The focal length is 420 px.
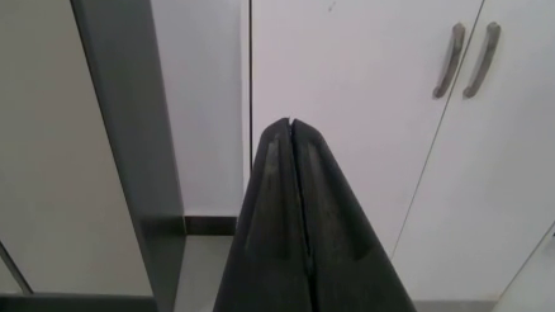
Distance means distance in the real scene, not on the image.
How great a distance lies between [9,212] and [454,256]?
2.211 ft

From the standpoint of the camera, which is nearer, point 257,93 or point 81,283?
point 257,93

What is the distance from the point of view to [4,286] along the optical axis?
2.274 feet

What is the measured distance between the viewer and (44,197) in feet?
1.791

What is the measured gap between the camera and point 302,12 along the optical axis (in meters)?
0.389

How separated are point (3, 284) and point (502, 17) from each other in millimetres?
825

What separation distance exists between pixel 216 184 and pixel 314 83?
0.505 m

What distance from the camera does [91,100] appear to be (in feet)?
1.461

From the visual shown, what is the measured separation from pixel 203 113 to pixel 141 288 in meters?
0.327

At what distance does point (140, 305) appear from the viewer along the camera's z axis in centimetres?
76.3

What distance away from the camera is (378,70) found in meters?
0.434

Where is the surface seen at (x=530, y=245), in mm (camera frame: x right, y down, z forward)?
(389, 138, 656)

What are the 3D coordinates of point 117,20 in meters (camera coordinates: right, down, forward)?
(-0.186, -0.157, 0.471)

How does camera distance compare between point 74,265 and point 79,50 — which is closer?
point 79,50

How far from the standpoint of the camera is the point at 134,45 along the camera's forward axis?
1.778 ft

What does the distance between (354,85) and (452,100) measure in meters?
0.116

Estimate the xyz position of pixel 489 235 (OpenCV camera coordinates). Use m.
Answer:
(0.319, 0.119, 0.640)

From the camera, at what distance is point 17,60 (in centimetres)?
40.9

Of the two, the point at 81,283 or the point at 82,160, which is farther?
the point at 81,283

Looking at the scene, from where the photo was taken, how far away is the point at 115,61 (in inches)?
18.54

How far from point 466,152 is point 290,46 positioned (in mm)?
269
